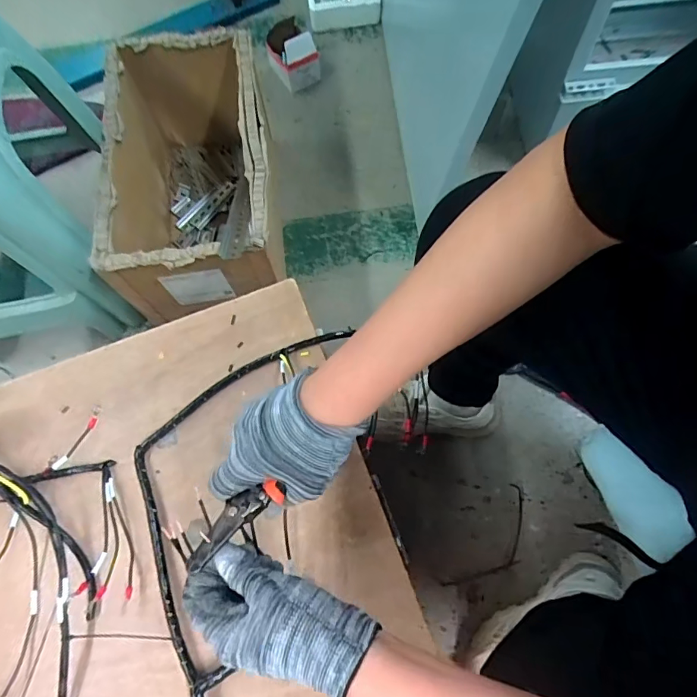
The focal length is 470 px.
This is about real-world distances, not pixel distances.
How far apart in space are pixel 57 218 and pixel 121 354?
27.0cm

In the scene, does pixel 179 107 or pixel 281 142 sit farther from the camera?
pixel 281 142

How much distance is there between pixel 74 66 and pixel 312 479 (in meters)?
1.334

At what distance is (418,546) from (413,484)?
9.2 centimetres

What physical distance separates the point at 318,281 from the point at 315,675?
2.331 feet

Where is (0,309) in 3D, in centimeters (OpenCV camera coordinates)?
(-55.8, -6.2, 74.9)

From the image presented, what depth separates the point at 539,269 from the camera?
0.322m

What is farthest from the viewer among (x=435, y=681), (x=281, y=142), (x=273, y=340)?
(x=281, y=142)

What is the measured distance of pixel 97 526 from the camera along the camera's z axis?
483mm

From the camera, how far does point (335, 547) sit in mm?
466

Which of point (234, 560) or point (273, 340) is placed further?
point (273, 340)

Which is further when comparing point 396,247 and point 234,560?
point 396,247

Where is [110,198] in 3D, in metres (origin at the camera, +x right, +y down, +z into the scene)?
(-0.344, -0.217, 0.674)

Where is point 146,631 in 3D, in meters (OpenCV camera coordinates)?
(-0.192, 0.269, 0.443)

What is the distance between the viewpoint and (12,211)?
1.969 ft

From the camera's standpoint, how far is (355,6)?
3.679 ft

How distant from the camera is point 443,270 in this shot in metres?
0.333

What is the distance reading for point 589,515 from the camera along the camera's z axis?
2.388 feet

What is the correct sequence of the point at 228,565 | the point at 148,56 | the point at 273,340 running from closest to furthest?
the point at 228,565
the point at 273,340
the point at 148,56

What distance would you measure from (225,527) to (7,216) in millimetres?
526

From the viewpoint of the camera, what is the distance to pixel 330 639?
290 mm

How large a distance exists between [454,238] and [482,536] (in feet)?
1.828

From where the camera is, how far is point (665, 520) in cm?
48.8
